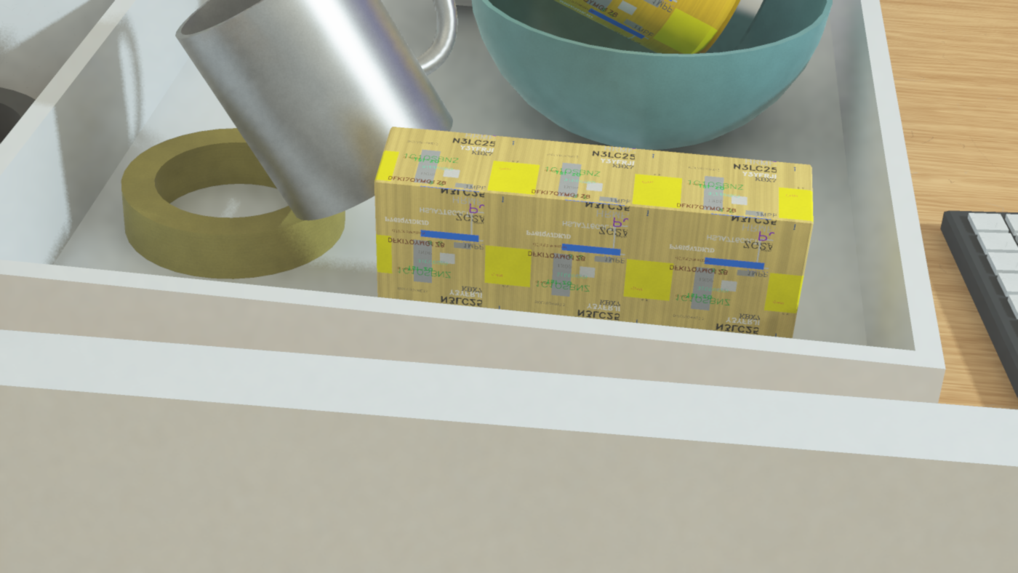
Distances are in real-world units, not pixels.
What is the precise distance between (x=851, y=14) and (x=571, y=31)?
161mm

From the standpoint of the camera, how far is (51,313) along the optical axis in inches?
26.34

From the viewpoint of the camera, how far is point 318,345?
66.3 cm

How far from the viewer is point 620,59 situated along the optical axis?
843mm

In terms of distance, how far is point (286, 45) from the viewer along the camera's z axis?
733 millimetres

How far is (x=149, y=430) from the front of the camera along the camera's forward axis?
36.0 cm

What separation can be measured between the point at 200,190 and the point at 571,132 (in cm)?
20.8

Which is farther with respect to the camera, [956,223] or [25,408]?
[956,223]

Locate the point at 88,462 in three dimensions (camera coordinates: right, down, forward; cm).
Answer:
(-9.0, 3.7, 36.5)

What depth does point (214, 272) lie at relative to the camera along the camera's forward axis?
0.798 meters

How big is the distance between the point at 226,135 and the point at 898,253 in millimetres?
350

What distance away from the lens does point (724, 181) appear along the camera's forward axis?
2.315 feet

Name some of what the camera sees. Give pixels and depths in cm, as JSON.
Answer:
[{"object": "box", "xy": [592, 231], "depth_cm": 70.2}]

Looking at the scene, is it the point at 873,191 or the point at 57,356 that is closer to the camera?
the point at 57,356

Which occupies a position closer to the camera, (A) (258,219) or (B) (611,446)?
(B) (611,446)

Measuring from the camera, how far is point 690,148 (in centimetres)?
93.3

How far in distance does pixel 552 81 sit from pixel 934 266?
0.695 feet

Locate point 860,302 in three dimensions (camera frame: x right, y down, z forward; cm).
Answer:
(16.6, 0.7, 80.8)
